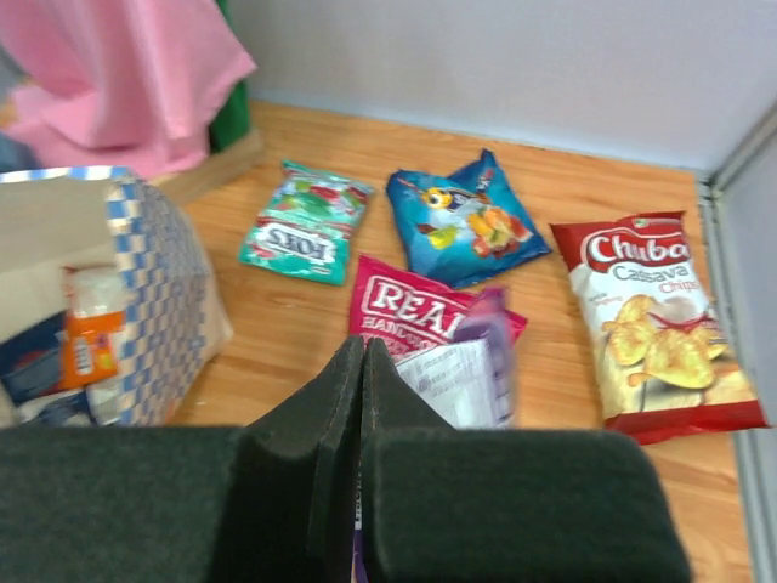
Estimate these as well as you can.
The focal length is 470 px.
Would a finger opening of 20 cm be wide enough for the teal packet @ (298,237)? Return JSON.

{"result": true}

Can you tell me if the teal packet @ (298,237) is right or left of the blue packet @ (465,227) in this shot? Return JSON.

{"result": "left"}

